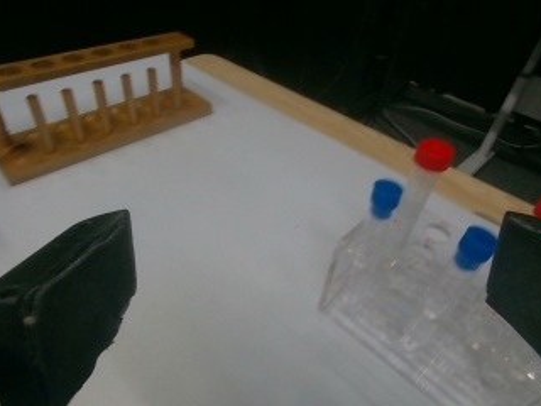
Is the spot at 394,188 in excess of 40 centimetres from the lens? No.
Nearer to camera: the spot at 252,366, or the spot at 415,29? The spot at 252,366.
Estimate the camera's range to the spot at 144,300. About 27 centimetres.
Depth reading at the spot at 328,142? About 45 centimetres.
